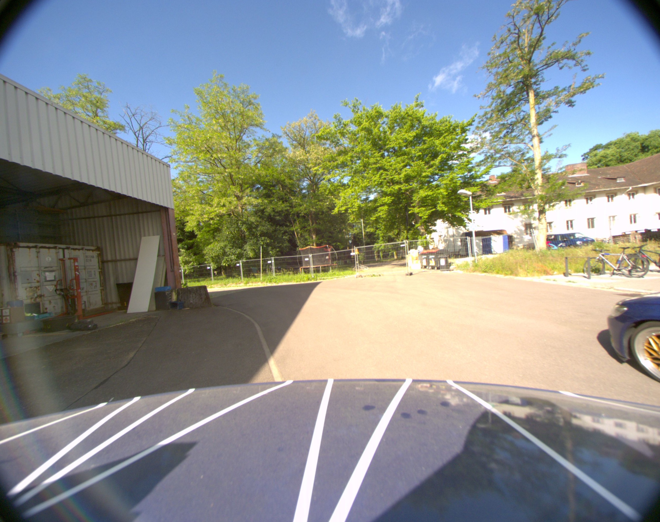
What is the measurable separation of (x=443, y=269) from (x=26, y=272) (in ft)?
55.7

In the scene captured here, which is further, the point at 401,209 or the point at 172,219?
the point at 401,209

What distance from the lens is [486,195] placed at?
2051 cm

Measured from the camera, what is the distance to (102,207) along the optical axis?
9256 mm

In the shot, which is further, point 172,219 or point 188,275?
point 188,275

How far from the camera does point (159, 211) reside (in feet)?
29.3

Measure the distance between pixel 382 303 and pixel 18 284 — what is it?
35.4 feet

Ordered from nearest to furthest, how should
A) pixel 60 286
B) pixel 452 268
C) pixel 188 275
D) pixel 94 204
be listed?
pixel 60 286 → pixel 94 204 → pixel 452 268 → pixel 188 275

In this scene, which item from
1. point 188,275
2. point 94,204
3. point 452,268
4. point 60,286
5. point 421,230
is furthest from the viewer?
point 188,275

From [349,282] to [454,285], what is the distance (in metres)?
5.68

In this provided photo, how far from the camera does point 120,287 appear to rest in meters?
9.22

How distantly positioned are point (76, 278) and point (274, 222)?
32168 mm

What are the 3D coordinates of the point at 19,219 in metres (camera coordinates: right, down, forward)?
(-10.94, -1.53, 8.14)

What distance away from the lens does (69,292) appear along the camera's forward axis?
7550 mm

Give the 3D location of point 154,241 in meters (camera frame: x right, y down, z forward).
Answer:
(-7.01, -0.87, 9.17)

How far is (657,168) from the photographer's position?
31611 mm

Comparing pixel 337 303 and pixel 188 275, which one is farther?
pixel 188 275

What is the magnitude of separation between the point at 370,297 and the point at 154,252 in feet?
28.0

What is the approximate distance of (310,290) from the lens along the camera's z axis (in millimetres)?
12021

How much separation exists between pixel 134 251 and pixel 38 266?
2.48m

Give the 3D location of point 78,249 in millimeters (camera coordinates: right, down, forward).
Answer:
(-10211, -577, 9373)

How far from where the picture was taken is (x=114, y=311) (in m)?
9.37

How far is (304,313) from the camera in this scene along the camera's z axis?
7.36 metres
